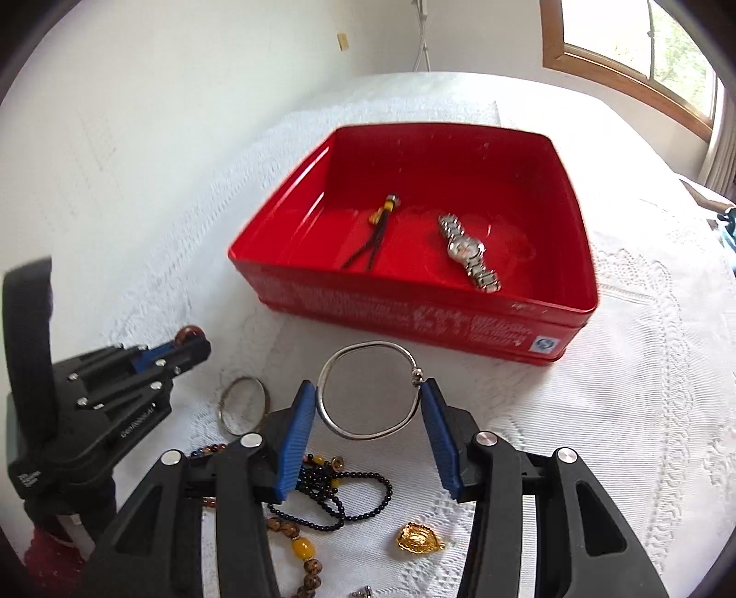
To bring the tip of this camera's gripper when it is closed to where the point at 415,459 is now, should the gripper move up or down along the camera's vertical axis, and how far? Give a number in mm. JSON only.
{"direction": "down", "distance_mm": 51}

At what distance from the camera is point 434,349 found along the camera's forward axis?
0.619 ft

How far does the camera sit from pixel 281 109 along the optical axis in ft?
2.167

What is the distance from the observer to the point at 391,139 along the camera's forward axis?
280mm

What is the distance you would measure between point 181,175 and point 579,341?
0.699 m

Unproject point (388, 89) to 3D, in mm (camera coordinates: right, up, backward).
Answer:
(58, 618, -595)

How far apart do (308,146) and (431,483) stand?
0.512 m

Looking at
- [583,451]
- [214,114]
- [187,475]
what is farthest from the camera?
[214,114]

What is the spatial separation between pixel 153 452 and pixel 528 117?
73.7cm

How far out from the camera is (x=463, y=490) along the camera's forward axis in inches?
2.47

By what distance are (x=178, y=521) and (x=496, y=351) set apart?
0.182 meters

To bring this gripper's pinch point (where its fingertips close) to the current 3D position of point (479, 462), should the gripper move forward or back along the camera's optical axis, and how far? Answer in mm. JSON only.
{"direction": "back", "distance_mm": 60}

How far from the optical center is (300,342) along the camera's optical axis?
216mm

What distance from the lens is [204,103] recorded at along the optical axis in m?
0.432

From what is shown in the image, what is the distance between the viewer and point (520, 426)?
0.147 metres

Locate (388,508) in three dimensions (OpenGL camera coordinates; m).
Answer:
(0.013, -0.116, -0.139)

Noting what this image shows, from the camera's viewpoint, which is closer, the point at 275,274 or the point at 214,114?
the point at 275,274

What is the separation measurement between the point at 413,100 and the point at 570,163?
0.379 meters

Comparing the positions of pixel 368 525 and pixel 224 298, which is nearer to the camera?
pixel 368 525

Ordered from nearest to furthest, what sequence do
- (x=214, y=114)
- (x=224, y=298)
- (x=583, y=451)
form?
(x=583, y=451) < (x=224, y=298) < (x=214, y=114)

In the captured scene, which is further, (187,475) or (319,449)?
(319,449)

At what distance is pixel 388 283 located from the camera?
0.148 metres

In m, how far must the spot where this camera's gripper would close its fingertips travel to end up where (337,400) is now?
0.063

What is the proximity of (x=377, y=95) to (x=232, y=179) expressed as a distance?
43.4 centimetres

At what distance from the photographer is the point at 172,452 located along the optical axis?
0.209 ft

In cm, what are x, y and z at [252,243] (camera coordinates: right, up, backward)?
(-9.4, 5.8, -21.5)

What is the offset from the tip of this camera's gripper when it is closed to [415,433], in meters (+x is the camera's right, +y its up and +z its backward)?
(0.029, -0.037, -0.032)
